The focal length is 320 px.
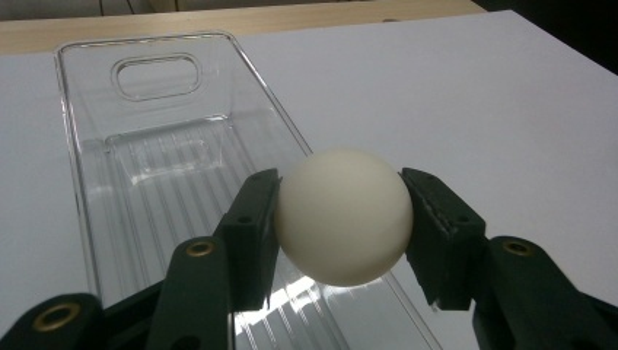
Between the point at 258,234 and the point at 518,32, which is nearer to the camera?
the point at 258,234

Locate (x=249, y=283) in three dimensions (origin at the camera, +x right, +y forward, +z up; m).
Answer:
(-0.014, 0.074, -0.025)

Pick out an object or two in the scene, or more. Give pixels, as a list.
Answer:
- white ball (343,216)

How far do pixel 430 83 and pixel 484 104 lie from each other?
0.064 m

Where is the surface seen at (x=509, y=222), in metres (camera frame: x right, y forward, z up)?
(0.161, 0.253, -0.038)

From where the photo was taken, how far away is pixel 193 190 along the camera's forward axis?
215 mm

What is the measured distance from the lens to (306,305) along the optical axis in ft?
0.601

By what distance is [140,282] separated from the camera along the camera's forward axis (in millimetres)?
174

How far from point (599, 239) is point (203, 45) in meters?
0.345

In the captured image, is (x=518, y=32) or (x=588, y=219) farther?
(x=518, y=32)

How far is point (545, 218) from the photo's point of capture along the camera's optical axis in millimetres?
264

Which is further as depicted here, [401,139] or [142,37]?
[401,139]

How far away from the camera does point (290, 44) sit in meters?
0.351

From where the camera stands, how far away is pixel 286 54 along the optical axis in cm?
33.8

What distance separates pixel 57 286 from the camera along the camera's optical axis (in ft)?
0.540

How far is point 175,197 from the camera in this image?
21.0 centimetres

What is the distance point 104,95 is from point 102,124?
0.025 m

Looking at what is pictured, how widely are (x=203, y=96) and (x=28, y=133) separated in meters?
0.120
